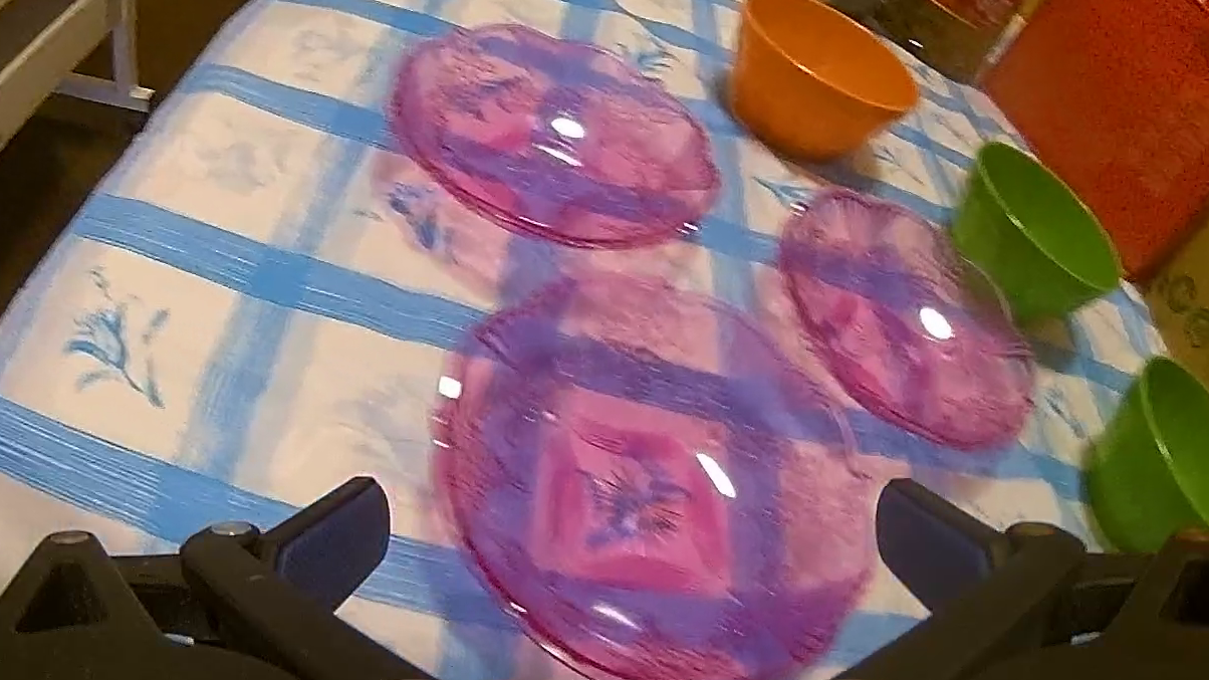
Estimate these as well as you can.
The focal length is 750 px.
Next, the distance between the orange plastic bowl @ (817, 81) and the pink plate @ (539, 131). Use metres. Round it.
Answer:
0.18 metres
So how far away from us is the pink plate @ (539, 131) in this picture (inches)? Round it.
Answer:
17 inches
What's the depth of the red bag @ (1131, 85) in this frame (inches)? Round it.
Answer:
25 inches
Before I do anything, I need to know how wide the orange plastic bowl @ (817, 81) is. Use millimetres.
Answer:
115 millimetres
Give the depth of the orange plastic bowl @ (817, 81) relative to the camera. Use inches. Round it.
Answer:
18 inches
